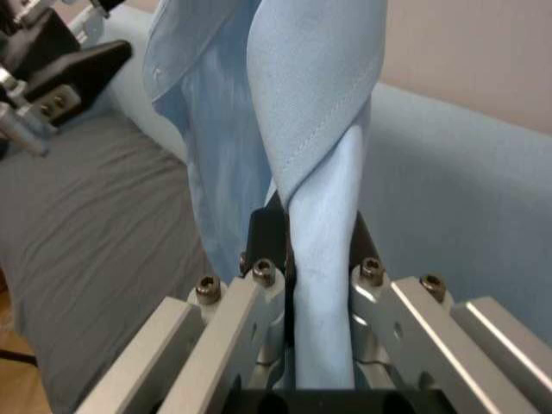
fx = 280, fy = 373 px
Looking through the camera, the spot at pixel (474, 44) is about 0.482 m away.
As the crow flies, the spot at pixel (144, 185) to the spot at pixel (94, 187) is 0.185 m.
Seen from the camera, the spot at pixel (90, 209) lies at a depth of 0.912 m.
